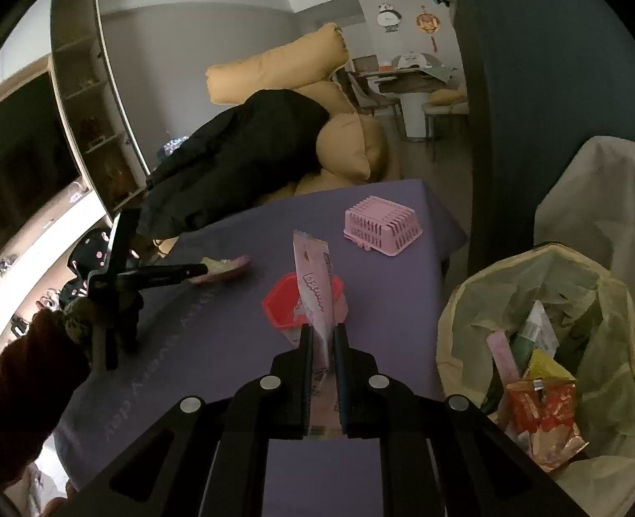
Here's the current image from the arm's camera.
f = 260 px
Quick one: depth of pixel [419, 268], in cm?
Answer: 23.9
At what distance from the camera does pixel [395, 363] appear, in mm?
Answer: 170
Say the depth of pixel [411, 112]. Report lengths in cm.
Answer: 226.7
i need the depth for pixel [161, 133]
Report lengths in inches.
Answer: 69.8
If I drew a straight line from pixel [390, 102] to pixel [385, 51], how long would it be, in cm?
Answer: 141.9
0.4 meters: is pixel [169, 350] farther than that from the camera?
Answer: no
